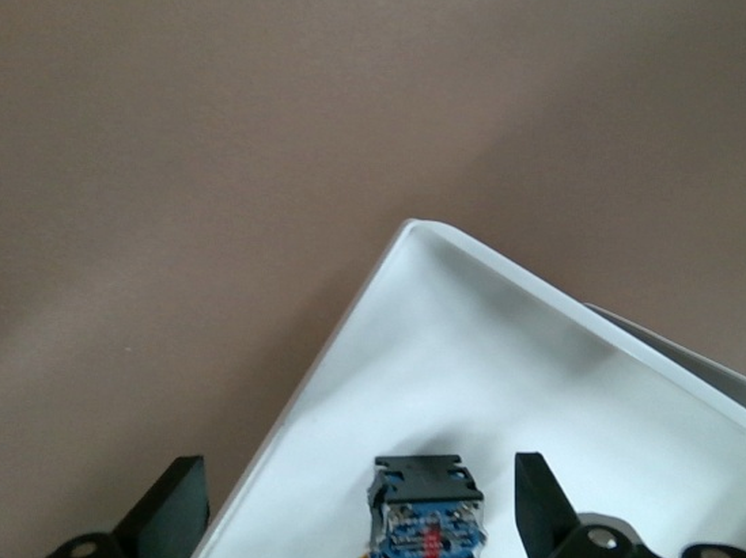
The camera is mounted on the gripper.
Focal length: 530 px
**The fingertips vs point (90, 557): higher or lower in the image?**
In the image, the fingertips appear higher than point (90, 557).

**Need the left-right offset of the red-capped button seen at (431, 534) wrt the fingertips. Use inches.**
Just about 0.9in to the right.

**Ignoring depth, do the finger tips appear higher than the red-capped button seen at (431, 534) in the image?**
Yes.

